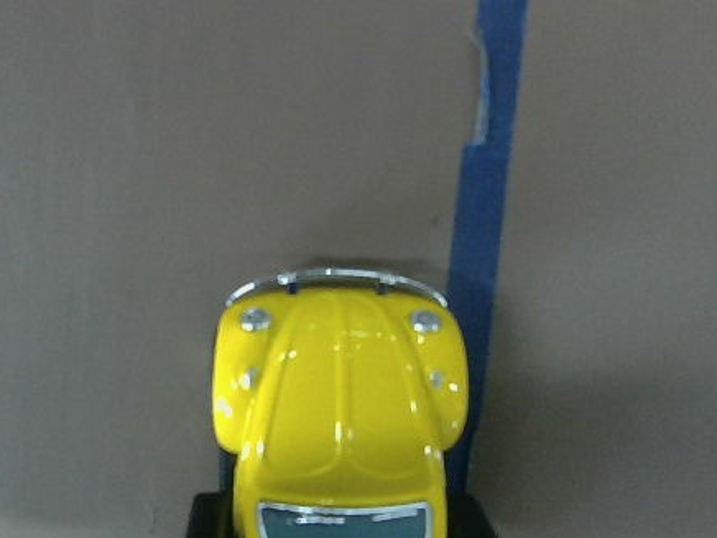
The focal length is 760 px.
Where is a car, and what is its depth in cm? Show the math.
Position in the image: (341, 362)
Edges: (235, 463), (443, 463)
Apparent span = 443 - 235 = 208 px
True span ~ 3.7 cm
Depth = focal length * true span / apparent span = 760 * 3.7 / 208 = 13.5 cm
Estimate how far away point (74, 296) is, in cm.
15.9
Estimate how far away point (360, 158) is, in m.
0.156
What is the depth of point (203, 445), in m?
0.162
